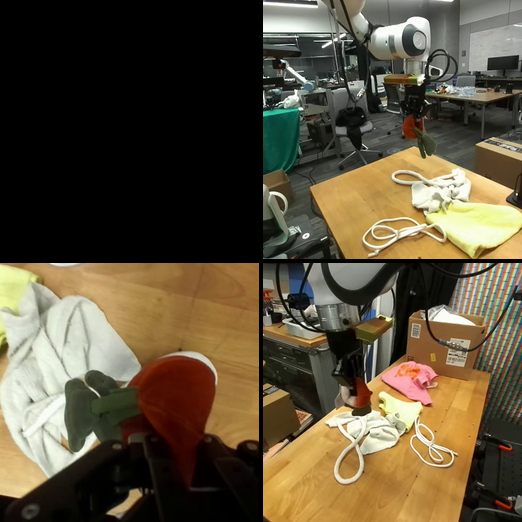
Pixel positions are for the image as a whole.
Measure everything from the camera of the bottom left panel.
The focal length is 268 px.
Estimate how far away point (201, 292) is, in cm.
39.0
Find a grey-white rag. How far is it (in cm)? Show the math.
Pixel: (53, 361)
Edge pixels: (2, 413), (111, 326)
Span in pixels = √((111 − 2)² + (413 − 326)²) = 139 px
Physical span ≈ 20.4 cm
Distance from the camera = focal length × physical span / span in pixels = 268 × 20.4 / 139 = 39.3 cm
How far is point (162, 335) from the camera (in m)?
0.404
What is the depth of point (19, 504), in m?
0.086
